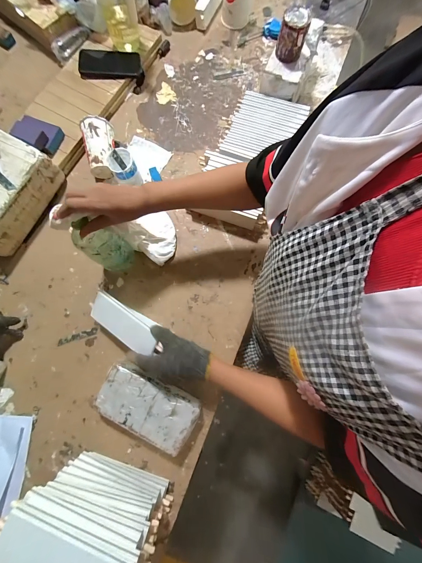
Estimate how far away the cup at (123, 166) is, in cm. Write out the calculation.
Endpoints: (114, 148), (132, 185)
Actual size ≈ 10.5 cm
Apparent size = √((132 − 114)² + (185 − 148)²) = 41 px
Focal length ≈ 230 px
Distance = focal length × actual size / apparent size = 230 × 10.5 / 41 = 58.9 cm
